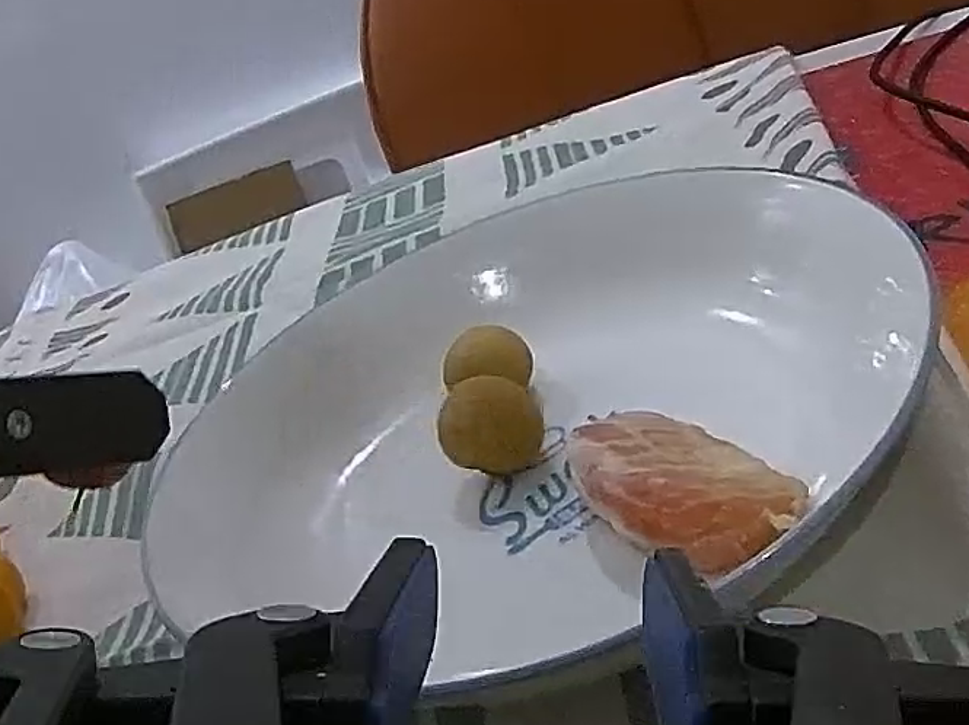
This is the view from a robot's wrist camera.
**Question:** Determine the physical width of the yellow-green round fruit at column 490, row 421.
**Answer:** That'd be about 2.8 centimetres.

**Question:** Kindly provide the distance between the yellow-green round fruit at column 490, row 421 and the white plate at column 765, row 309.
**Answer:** Close to 8.0 centimetres.

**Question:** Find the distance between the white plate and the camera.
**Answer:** 29.2 centimetres or so.

